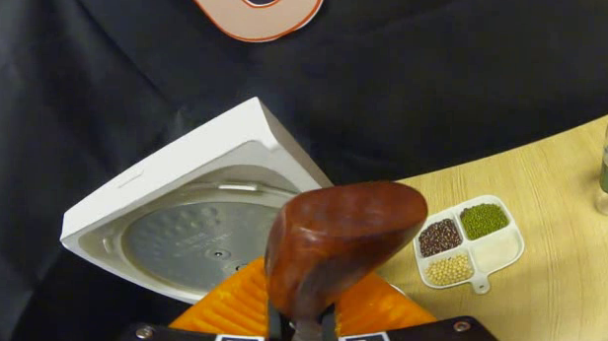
The z-distance from the camera to the surface at (141, 218) is 0.215 m.
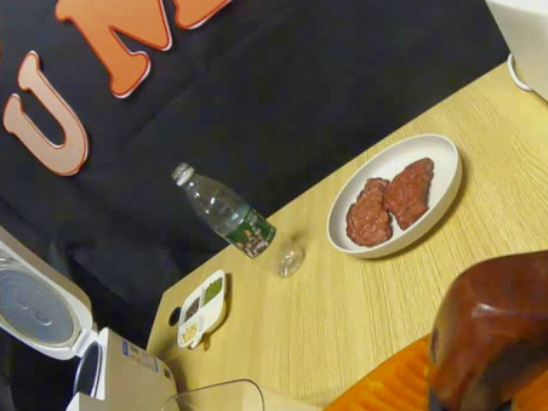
The z-distance from the camera to the surface at (335, 245) is 0.473 m.
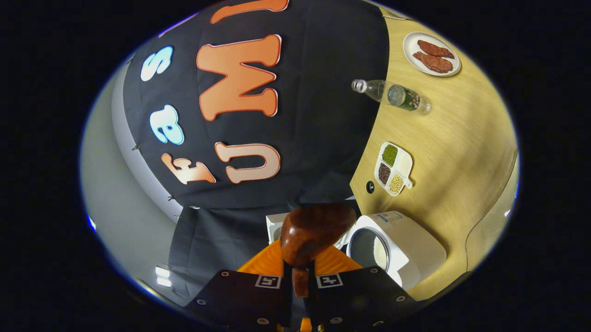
The z-distance from the camera to the surface at (275, 123) is 0.545 m.
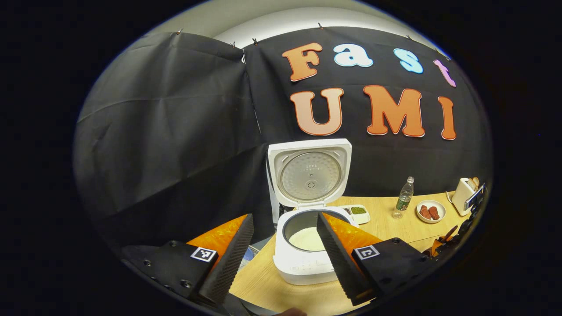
The z-distance from the camera to the surface at (200, 215) is 0.563 m.
